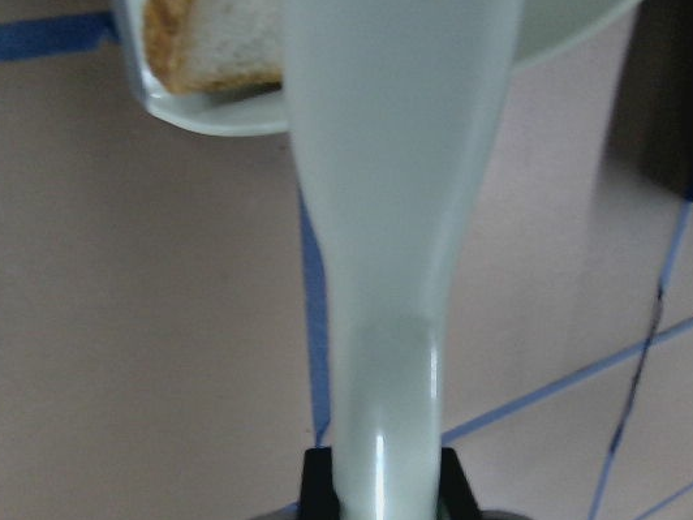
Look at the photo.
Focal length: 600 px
1. Depth to point column 369, row 44, please. Tell me briefly.
Estimated at 11.2 cm.
2. Is point column 691, row 196 nearer the camera than point column 124, row 314 is? Answer yes or no.
no
3. Estimate the distance from the camera to point column 305, row 338. Answer in a sentence.
It's roughly 28.9 cm from the lens.
